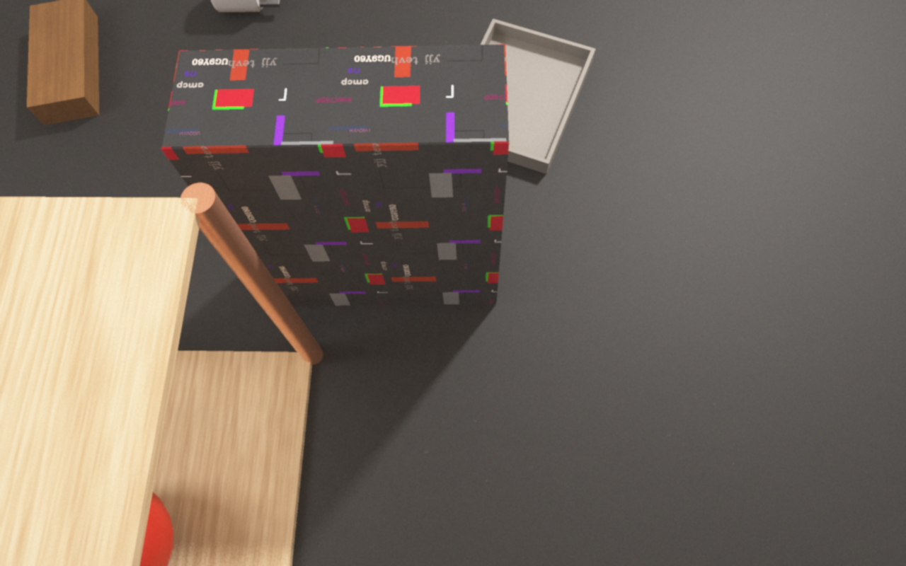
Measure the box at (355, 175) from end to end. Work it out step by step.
Actual size ≈ 16.6 cm
Opposite edges: (182, 177), (506, 174)
Size in pixels = √((506 - 182)² + (177 - 174)²) = 324 px
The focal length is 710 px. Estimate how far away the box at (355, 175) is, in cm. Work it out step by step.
Distance from the camera = focal length × actual size / size in pixels = 710 × 16.6 / 324 = 36.4 cm
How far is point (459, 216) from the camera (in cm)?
40.6
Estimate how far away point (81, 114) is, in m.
0.608
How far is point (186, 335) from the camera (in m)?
0.534
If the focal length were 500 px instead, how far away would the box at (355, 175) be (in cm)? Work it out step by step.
Distance from the camera = focal length × actual size / size in pixels = 500 × 16.6 / 324 = 25.6 cm
